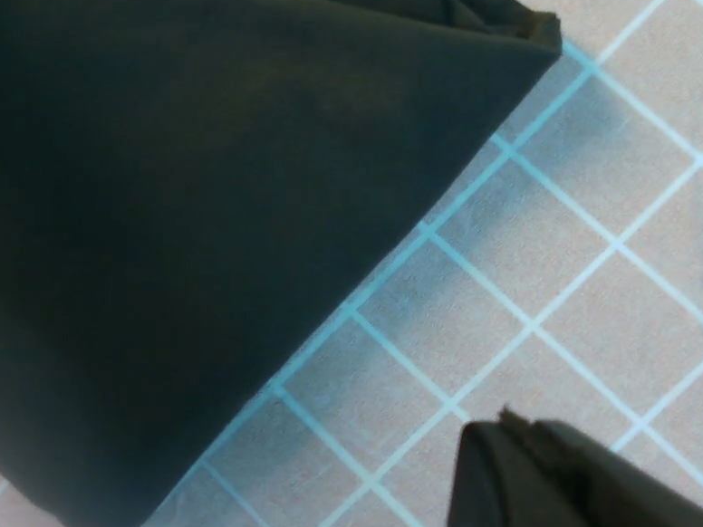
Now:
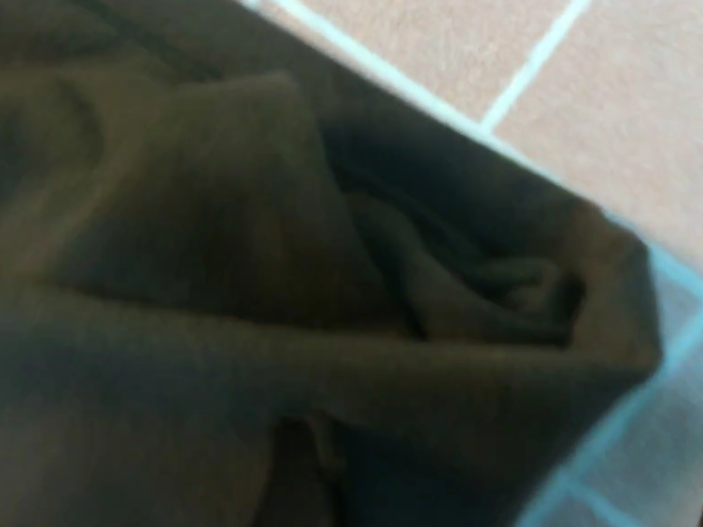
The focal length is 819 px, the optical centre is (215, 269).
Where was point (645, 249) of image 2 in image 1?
[560, 33]
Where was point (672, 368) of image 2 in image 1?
[567, 97]
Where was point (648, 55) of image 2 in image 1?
out of view
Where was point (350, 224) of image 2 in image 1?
[424, 2]
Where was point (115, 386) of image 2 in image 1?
[302, 58]
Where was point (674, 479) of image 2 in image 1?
[562, 151]
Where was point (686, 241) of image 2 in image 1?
[579, 39]
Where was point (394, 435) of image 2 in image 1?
[436, 92]
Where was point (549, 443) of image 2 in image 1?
[506, 108]
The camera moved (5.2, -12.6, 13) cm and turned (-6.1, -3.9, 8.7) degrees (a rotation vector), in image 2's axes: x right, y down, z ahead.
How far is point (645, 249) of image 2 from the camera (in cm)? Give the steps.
Match in image 1: (560, 33)
Lens distortion: small
Corrected for the turn = (560, 33) rotated by (6.1, 3.9, -8.7) degrees = (594, -132)
Parallax in y = -132 − 249 = -381 px
Pixels from centre = -132 − 269 = -401 px
Depth = (focal length × move down − pixels from centre × move ahead) ÷ parallax = (819 × (-12.6) − (-401) × 13) ÷ (-381) = (-10319.4 − (-5213)) ÷ (-381) = -5106.4 ÷ (-381) = 13.4 cm
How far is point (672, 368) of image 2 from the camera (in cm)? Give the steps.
Match in image 1: (567, 97)
Lens distortion: small
Corrected for the turn = (567, 97) rotated by (6.1, 3.9, -8.7) degrees = (609, -63)
Parallax in y = -63 − 368 = -431 px
Pixels from centre = -63 − 269 = -332 px
Depth = (focal length × move down − pixels from centre × move ahead) ÷ parallax = (819 × (-12.6) − (-332) × 13) ÷ (-431) = (-10319.4 − (-4316)) ÷ (-431) = -6003.4 ÷ (-431) = 13.9 cm
